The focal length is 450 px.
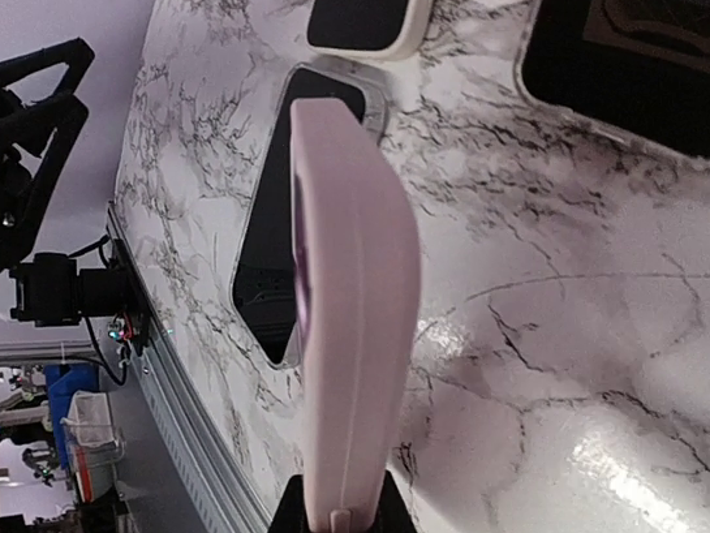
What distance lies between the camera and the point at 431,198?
16.5 centimetres

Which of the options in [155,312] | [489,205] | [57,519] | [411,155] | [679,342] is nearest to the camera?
[679,342]

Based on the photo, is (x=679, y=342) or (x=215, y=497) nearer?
(x=679, y=342)

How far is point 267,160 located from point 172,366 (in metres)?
0.253

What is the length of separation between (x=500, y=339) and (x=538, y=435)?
0.035m

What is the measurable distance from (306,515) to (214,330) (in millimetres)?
260

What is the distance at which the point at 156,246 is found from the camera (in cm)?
42.8

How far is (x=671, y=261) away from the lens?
0.330 feet

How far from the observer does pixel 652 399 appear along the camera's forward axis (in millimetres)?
103

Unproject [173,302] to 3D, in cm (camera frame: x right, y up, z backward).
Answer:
(-16.5, -3.3, -38.6)

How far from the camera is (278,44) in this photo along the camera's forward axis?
0.825 ft

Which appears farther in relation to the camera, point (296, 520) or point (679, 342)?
point (679, 342)

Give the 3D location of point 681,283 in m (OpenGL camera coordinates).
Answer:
(0.087, -0.004, -0.098)

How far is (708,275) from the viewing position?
0.092m

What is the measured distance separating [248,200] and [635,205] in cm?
22.1

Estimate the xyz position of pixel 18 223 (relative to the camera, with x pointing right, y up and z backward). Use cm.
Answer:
(-15.3, 2.0, -16.5)

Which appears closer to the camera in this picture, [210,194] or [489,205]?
[489,205]

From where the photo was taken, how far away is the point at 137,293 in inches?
18.80

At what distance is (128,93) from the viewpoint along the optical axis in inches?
23.51

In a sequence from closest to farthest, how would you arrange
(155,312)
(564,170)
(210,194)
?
(564,170) → (210,194) → (155,312)

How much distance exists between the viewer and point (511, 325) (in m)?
0.140

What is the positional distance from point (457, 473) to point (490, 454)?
18 mm

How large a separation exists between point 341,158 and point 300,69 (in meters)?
0.180
